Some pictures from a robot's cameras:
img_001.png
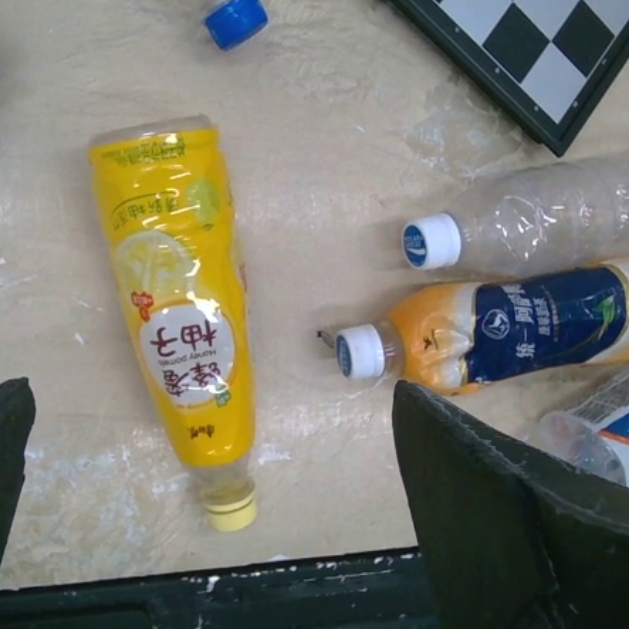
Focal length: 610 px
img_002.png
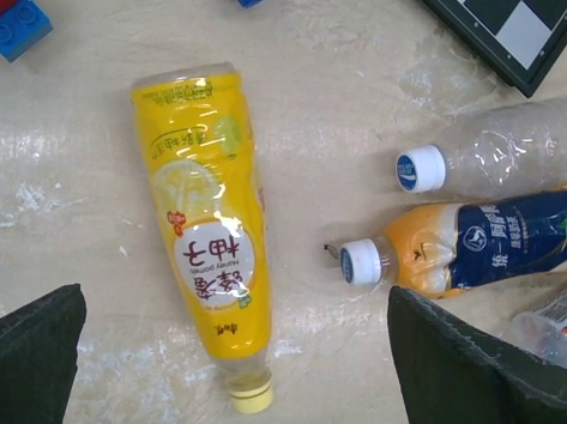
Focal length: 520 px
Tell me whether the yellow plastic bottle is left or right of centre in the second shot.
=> Left.
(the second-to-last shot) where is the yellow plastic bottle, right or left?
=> Left.
